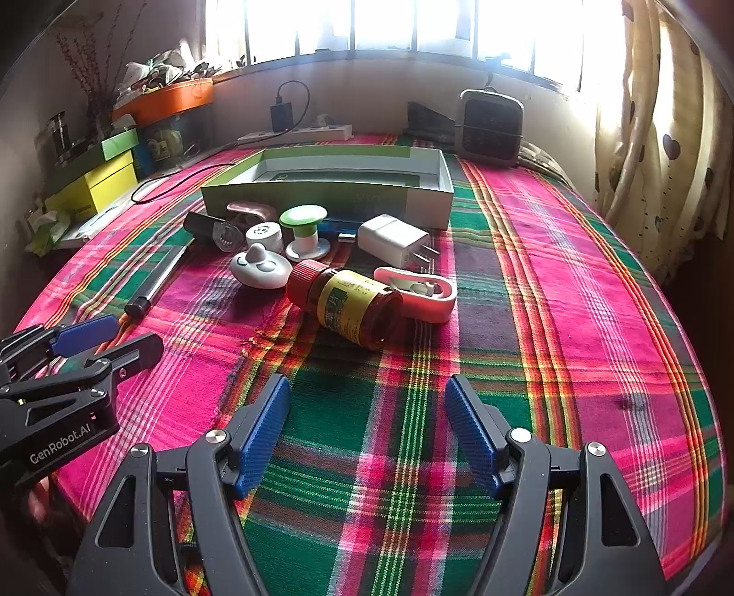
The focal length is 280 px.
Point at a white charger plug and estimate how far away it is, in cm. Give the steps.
Position in the image: (388, 239)
Edge pixels: (360, 225), (430, 258)
Apparent size = √((430 - 360)² + (258 - 225)²) = 77 px
Physical size ≈ 5.4 cm
Distance = focal length × physical size / apparent size = 280 × 5.4 / 77 = 19.6 cm
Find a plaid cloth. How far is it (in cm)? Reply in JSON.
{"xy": [562, 332], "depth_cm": 14.6}
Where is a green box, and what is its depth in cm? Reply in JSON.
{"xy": [416, 189], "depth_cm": 20.7}
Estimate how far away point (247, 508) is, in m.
0.083
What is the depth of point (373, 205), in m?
0.223
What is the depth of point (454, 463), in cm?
9.8
